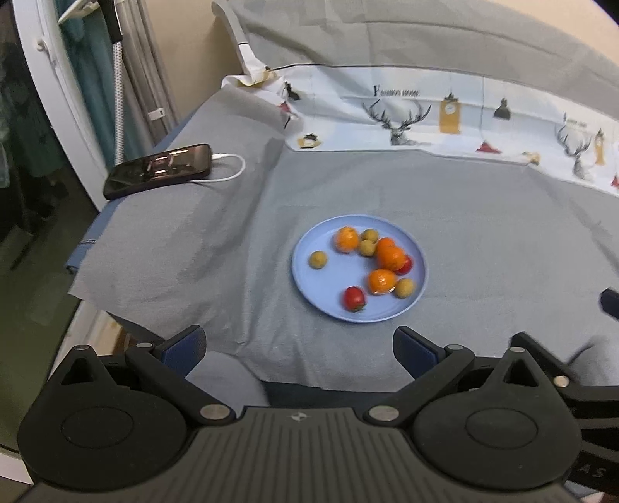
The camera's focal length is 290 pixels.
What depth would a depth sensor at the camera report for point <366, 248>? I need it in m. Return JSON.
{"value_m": 0.428}
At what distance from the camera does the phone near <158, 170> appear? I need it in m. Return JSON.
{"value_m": 0.351}
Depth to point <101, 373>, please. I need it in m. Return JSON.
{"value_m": 0.067}
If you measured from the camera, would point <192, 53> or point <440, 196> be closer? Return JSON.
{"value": "point <440, 196>"}
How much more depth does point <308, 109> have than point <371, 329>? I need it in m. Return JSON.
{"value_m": 0.317}
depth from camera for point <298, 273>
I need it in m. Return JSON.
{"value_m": 0.416}
